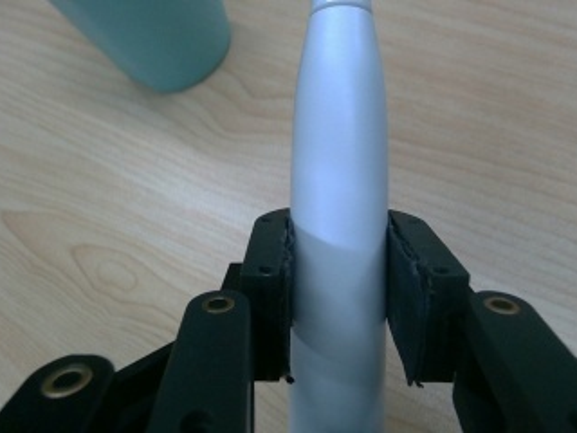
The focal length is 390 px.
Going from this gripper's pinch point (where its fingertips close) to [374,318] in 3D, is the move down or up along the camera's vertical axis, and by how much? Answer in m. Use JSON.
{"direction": "down", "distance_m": 0.017}

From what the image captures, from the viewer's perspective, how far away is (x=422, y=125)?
0.640 feet

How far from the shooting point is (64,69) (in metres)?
0.26

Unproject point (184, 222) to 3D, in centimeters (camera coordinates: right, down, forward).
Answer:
(-5.3, 0.3, 20.2)

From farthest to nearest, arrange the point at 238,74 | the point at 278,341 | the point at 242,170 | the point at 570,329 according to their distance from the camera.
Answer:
the point at 238,74
the point at 242,170
the point at 570,329
the point at 278,341

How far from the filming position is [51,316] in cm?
19.8

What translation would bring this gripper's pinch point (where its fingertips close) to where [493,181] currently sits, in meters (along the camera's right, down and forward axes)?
(0.081, -0.023, 0.065)

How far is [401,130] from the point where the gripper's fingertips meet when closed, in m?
0.11

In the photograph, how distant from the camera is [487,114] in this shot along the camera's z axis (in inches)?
7.47

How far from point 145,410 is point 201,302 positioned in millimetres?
19

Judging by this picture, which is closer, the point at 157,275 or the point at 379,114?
the point at 379,114

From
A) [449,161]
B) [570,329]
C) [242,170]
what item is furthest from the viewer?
[242,170]

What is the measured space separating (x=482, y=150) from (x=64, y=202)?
223 mm

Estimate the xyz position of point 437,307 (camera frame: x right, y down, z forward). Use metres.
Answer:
(0.028, 0.017, 0.072)

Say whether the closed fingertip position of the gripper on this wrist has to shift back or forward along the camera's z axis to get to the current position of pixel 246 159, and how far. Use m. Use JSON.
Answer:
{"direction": "forward", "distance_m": 0.097}

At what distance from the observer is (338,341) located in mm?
88

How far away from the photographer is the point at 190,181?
0.21 metres

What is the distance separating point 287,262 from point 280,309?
1.2 centimetres

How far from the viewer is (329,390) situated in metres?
0.09

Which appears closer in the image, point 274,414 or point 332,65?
point 332,65

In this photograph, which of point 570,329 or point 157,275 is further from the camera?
point 157,275

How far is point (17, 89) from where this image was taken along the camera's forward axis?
0.871 feet

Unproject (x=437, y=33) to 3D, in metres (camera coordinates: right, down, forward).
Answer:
(0.083, -0.102, 0.214)

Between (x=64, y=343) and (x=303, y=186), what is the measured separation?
0.16m

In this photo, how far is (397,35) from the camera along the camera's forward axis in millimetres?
219

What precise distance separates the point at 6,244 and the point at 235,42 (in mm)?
174

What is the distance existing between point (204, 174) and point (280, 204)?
0.05 m
